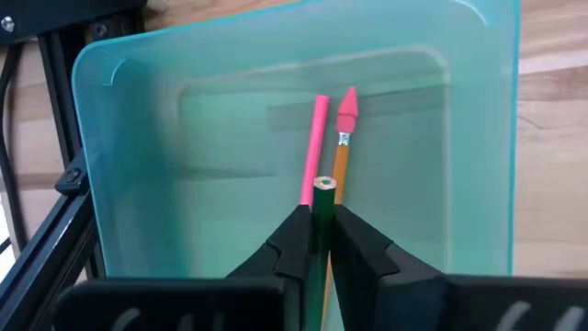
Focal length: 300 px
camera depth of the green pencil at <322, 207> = 9.3 centimetres
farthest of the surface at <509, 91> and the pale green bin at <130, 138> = the pale green bin at <130, 138>
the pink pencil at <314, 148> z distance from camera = 18.2 centimetres
